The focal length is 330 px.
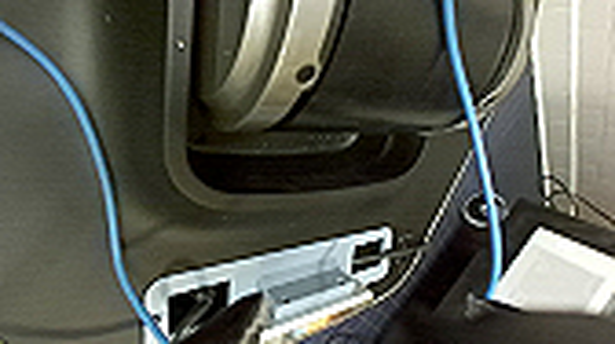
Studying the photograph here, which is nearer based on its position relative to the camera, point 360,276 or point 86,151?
point 86,151

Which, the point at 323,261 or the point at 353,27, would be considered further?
the point at 323,261

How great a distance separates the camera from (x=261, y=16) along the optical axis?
111mm

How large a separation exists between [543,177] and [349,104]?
1.658 m

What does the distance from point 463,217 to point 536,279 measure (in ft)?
1.021

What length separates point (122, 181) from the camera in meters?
0.168

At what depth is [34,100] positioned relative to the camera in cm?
14.3

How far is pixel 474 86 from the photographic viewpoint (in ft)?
0.583

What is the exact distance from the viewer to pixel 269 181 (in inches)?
8.55

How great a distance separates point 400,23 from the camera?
12.9 centimetres

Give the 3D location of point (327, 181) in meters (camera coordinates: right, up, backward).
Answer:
(0.018, 0.000, -0.240)

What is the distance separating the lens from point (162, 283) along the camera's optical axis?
0.197 metres

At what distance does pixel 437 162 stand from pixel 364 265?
0.129 metres

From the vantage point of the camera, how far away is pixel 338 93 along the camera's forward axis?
0.137m

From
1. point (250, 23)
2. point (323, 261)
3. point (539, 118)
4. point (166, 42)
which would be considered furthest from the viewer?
point (539, 118)

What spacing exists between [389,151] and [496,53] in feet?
0.417

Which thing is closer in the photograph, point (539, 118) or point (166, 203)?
point (166, 203)

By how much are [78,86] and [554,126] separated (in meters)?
1.530

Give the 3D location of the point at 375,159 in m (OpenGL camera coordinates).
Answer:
(0.064, 0.019, -0.291)

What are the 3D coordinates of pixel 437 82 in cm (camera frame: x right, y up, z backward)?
(6.6, 4.8, -16.0)

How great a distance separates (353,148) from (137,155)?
19.0 centimetres

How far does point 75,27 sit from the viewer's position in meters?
0.144

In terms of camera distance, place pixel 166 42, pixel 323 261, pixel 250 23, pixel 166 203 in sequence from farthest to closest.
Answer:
pixel 323 261, pixel 166 203, pixel 166 42, pixel 250 23
